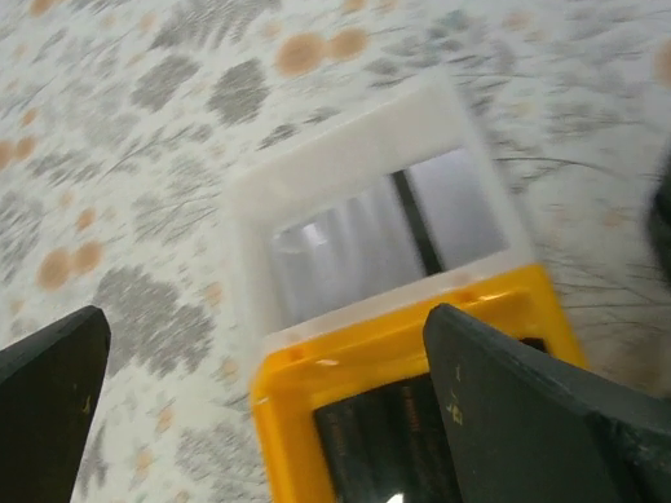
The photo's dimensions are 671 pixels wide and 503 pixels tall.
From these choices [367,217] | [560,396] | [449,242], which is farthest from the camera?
[367,217]

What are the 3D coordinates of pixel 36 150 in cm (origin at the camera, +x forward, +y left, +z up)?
(54.0, 30.7, 10.4)

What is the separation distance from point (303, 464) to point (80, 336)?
0.225 metres

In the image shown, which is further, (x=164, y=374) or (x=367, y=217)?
(x=164, y=374)

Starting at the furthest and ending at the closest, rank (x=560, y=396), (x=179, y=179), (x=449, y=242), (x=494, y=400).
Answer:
(x=179, y=179)
(x=449, y=242)
(x=494, y=400)
(x=560, y=396)

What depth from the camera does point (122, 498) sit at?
388 millimetres

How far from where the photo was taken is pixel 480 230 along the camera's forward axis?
0.344 meters

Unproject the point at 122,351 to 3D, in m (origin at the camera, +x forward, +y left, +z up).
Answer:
(0.426, 0.169, -0.079)

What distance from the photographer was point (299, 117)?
1.410ft

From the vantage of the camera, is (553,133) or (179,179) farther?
(179,179)

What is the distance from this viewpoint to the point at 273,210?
1.241 feet

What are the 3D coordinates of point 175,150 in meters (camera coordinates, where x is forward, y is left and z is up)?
(0.468, 0.139, 0.087)

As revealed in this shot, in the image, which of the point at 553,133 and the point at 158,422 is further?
the point at 158,422

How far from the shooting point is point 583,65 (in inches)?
14.21

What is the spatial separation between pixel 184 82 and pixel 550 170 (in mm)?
315

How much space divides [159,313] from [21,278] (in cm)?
17.5

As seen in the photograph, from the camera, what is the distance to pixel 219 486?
364mm

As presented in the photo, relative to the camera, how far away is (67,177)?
0.511 m

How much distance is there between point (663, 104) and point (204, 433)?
34.8 cm

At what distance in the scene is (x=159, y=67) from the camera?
19.94 inches

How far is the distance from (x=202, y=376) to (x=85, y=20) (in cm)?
42.6

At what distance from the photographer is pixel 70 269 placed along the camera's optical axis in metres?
0.472

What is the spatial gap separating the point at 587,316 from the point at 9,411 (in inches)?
11.76
